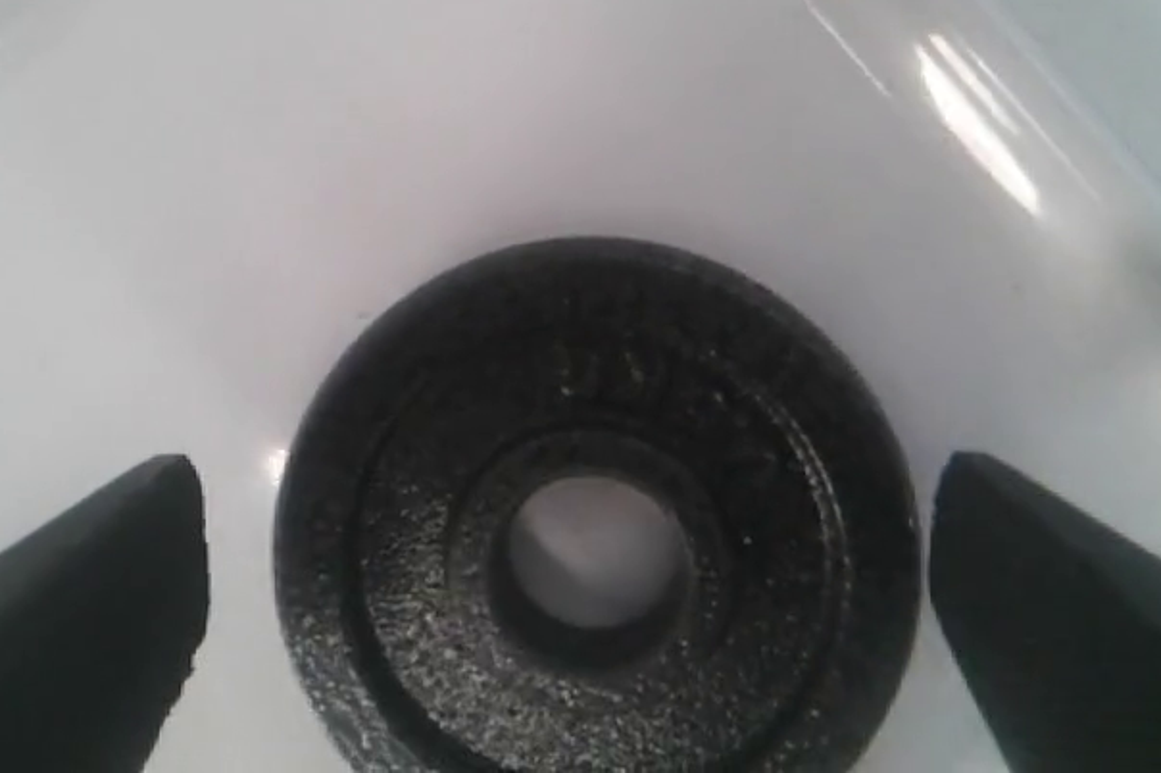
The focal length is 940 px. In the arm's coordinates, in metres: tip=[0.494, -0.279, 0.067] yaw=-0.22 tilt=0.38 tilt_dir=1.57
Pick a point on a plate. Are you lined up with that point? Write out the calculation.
Plate: at (600, 523)
Spot straight below the gripper: (582, 479)
Gap right in the picture ≈ 0.003 m
Gap up in the picture ≈ -0.008 m
Picture right, in the arm's axes = (cos(yaw), sin(yaw)) = (cos(-0.22), sin(-0.22)) = (0.976, -0.218)
Picture up, in the arm's axes = (-sin(yaw), cos(yaw)) = (0.218, 0.976)
Move = gap right * picture right + gap up * picture up = 0.003 * (0.976, -0.218) + (-0.008) * (0.218, 0.976) = (0.001, -0.008) m
Goal = tip + move = (0.494, -0.279) + (0.001, -0.008) = (0.495, -0.287) m
Length of the move = sqrt(0.001^2 + (-0.008)^2) = 0.008 m
Lined up (within 0.02 m)? 0.008 < 0.02, so yes
